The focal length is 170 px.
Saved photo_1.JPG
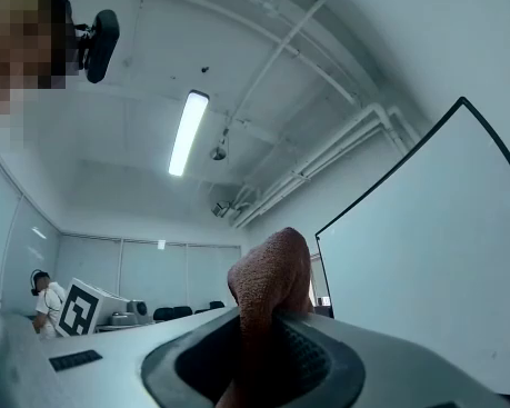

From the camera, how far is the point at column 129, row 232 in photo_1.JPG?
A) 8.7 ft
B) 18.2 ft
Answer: A
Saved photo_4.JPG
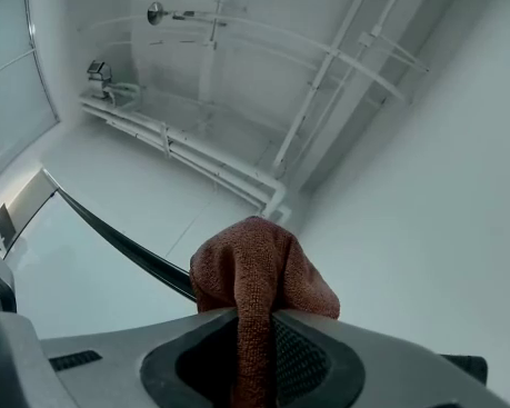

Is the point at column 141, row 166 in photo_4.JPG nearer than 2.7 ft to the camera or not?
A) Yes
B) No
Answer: B
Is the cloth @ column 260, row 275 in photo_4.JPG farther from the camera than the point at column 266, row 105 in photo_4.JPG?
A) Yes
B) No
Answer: B
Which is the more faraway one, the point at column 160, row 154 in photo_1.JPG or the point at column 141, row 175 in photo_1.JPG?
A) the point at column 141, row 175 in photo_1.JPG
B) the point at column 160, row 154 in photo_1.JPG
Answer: A
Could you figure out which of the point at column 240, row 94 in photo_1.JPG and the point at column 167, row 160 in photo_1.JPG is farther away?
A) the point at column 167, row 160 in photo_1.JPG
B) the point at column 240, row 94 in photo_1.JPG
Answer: A
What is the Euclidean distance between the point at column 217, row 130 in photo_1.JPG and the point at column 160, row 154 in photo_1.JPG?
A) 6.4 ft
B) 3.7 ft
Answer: B
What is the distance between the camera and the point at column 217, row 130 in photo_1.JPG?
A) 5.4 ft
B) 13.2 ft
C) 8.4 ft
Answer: C
